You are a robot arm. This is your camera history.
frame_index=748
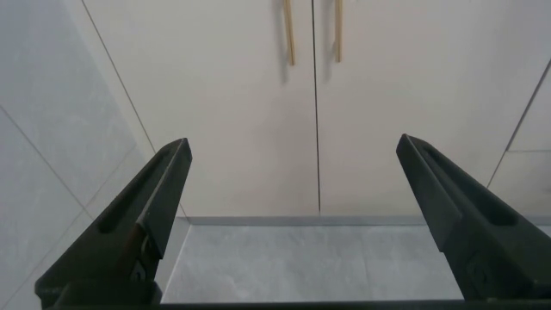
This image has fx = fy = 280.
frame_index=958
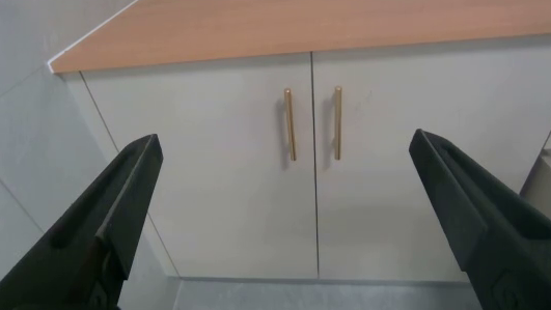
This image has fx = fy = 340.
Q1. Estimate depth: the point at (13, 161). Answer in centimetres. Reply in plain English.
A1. 47.9 centimetres from the camera.

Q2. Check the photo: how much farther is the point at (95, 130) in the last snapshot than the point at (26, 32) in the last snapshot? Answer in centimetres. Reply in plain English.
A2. 14.0 centimetres more distance.

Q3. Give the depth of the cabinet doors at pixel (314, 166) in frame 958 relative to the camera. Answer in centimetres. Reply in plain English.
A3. I'd say 68.8 centimetres.

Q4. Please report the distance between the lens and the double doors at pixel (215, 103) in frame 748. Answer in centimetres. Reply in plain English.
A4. The depth is 60.0 centimetres.

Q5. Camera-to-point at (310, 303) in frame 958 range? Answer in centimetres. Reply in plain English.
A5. It's roughly 99.9 centimetres from the lens.

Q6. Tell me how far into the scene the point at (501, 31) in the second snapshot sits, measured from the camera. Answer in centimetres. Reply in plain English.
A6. Roughly 51.0 centimetres from the viewpoint.

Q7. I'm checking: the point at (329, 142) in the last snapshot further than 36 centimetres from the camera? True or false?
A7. True.

